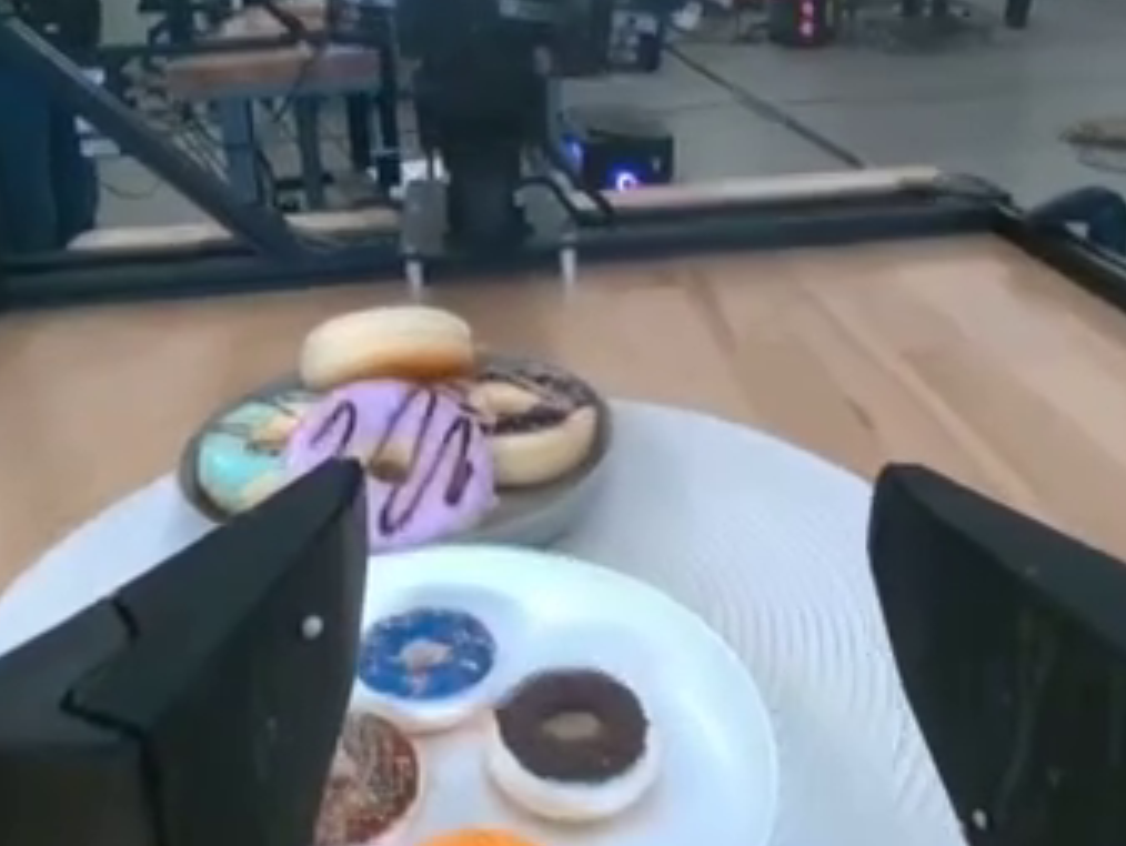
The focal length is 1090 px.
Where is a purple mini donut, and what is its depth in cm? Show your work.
Position in the image: (381, 421)
Endpoints: (327, 397), (475, 522)
Span in the image = sqrt((475 - 327)**2 + (522 - 397)**2) = 194 px
Real span ~ 7.9 cm
Depth = focal length * real span / span in the image = 1090 * 7.9 / 194 = 44.4 cm
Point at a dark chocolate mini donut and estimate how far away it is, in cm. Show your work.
Position in the image: (574, 727)
Endpoints: (498, 726), (647, 726)
Span in the image = 647 - 498 = 149 px
Real span ~ 4.3 cm
Depth = focal length * real span / span in the image = 1090 * 4.3 / 149 = 31.5 cm
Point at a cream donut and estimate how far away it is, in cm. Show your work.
Position in the image: (381, 344)
Endpoints: (302, 352), (472, 339)
Span in the image = sqrt((472 - 302)**2 + (352 - 339)**2) = 170 px
Real span ~ 7.9 cm
Depth = focal length * real span / span in the image = 1090 * 7.9 / 170 = 50.7 cm
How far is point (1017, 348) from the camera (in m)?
0.590
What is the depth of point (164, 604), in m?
0.073
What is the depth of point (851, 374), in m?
0.573
